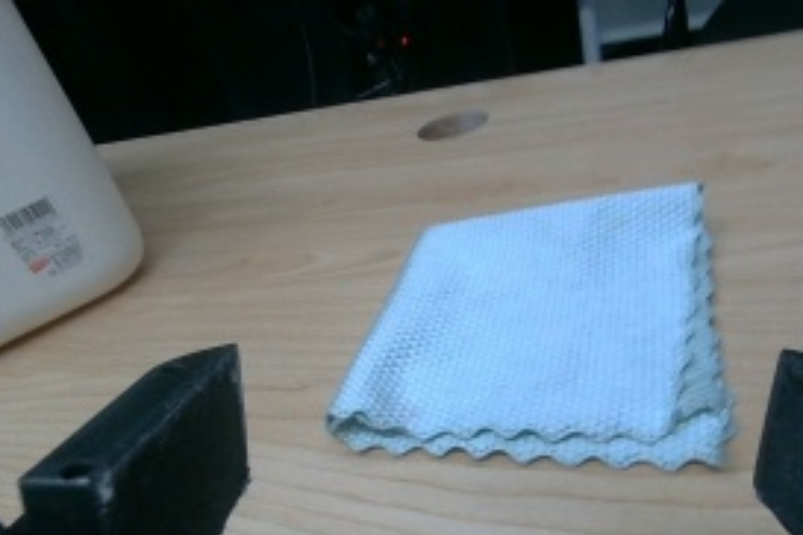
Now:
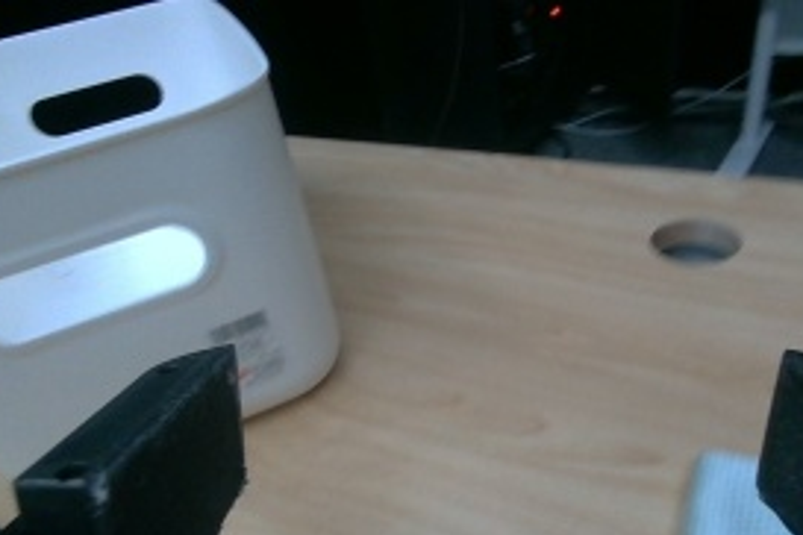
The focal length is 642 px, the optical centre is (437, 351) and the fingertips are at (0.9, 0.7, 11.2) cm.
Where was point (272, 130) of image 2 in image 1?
[20, 31]
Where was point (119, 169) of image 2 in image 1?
out of view
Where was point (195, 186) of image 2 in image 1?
out of view
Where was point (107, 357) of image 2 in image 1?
out of view
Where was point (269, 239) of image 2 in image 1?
[35, 128]
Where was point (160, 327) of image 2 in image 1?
out of view
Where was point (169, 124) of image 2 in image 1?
out of view
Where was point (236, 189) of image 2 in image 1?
out of view
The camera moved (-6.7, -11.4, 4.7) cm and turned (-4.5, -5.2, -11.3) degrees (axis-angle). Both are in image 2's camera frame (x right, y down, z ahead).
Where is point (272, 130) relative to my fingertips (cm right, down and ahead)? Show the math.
Match in image 1: (20, 31)
Lens distortion: small
With the camera's turn undone = (20, 31) rotated by (4.5, 5.2, 11.3) degrees = (155, -88)
Parallax in y = -88 - 130 = -218 px
Pixels from centre = -88 - 351 = -439 px
Depth = (focal length * move down - pixels from centre * move ahead) / parallax = (642 * (-11.4) - (-439) * 4.7) / (-218) = (-7318.8 - (-2063.3)) / (-218) = -5255.5 / (-218) = 24.1 cm
Right of the camera = (x - centre x) * depth / focal length = (272 - 437) * 24.1 / 642 = -6.2 cm
Down from the camera = (y - centre y) * depth / focal length = (130 - 351) * 24.1 / 642 = -8.3 cm
From the fingertips = (right, down, depth) - fingertips = (-6.2, -8.3, 24.1) - (0.9, 0.7, 11.2) = (-7.1, -9.0, 12.9) cm
Between the fingers? no
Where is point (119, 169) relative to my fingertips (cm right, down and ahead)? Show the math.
Match in image 1: out of view, so can't triangulate
Estimated depth ≈ 21.3 cm
Right of the camera ≈ -10.7 cm
Down from the camera ≈ -6.1 cm
From the fingertips = (right, down, depth) - fingertips = (-10.7, -6.1, 21.3) - (0.9, 0.7, 11.2) = (-11.6, -6.8, 10.1) cm
Between the fingers? no
